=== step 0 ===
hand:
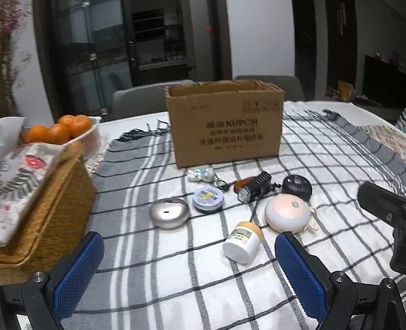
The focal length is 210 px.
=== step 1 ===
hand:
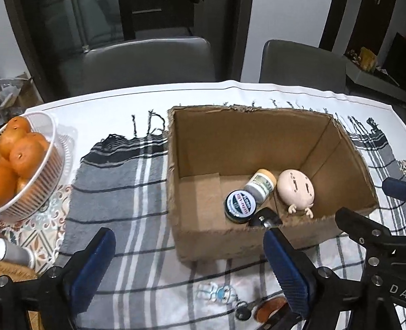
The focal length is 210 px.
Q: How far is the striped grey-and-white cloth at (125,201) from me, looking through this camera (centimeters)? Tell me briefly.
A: Maybe 31.8 centimetres.
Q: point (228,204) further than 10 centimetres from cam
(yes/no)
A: Yes
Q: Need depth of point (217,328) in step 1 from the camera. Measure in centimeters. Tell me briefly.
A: The camera is 21.6 centimetres from point (217,328) in step 1.
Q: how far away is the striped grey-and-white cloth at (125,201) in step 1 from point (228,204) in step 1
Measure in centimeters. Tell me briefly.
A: Around 16.7 centimetres.
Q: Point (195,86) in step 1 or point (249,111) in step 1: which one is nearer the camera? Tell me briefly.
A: Point (249,111) in step 1 is in front.
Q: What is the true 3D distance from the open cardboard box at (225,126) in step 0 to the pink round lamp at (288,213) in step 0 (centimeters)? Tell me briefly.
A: roughly 20.5 centimetres
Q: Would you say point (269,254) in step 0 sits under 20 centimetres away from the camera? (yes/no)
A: No
